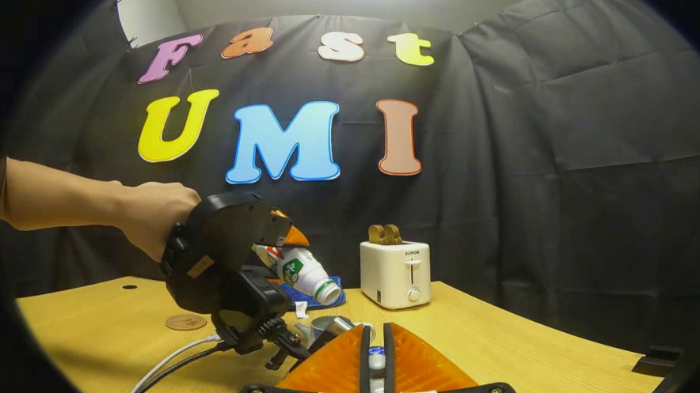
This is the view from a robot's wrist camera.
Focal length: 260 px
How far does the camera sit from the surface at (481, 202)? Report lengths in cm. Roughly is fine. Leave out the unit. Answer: 73
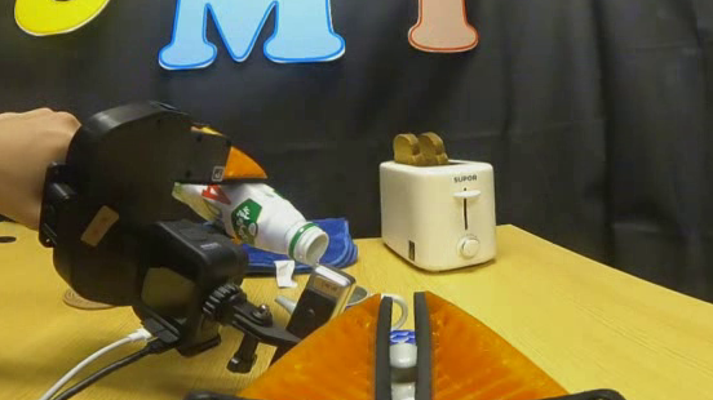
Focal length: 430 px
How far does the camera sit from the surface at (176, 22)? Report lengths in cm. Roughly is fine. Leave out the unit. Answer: 69
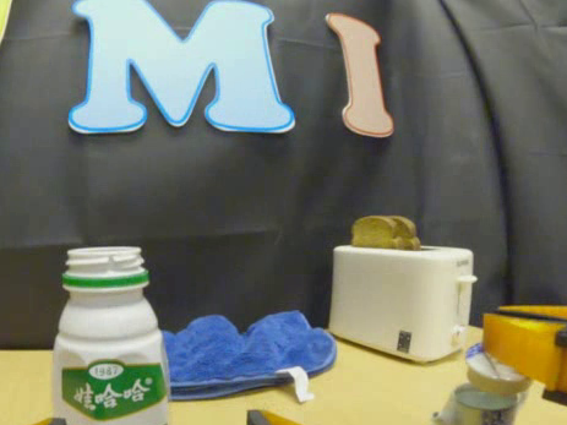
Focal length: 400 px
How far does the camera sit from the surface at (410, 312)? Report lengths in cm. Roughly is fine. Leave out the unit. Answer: 53
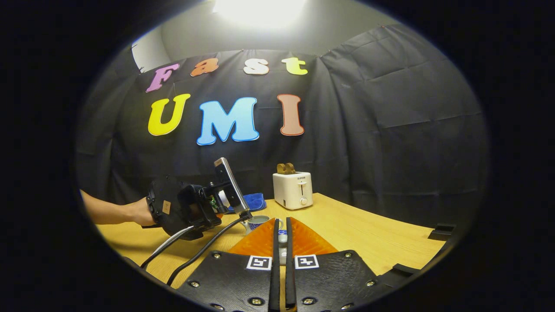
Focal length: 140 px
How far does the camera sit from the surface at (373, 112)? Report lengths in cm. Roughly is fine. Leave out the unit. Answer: 56
